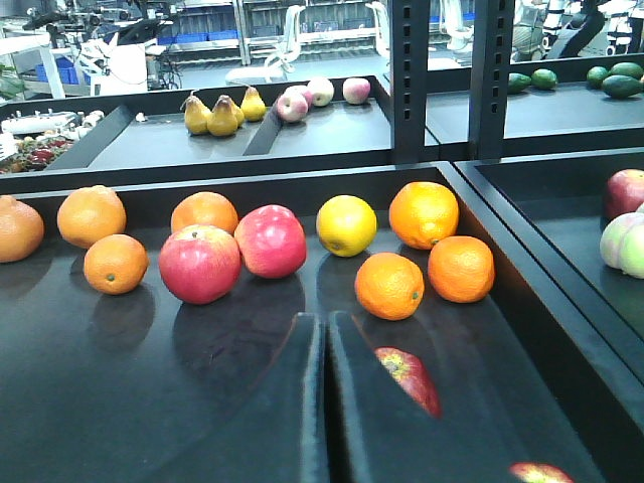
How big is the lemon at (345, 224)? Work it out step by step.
True size ≈ 8.1 cm
Edges: (324, 246), (367, 203)
Size in pixels = √((367 - 324)² + (246 - 203)²) = 61 px
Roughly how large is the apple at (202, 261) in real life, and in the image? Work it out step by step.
True size ≈ 9.4 cm
Edges: (163, 280), (237, 246)
Size in pixels = √((237 - 163)² + (280 - 246)²) = 81 px
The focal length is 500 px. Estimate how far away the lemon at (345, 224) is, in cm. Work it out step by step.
Distance from the camera = focal length × true size / size in pixels = 500 × 8.1 / 61 = 66.4 cm
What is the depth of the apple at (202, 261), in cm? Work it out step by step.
Distance from the camera = focal length × true size / size in pixels = 500 × 9.4 / 81 = 58.0 cm
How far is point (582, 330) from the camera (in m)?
0.43
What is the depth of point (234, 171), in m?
0.88
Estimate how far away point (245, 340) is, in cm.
54.5
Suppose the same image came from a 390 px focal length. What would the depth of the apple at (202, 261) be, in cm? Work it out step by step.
Distance from the camera = focal length × true size / size in pixels = 390 × 9.4 / 81 = 45.3 cm
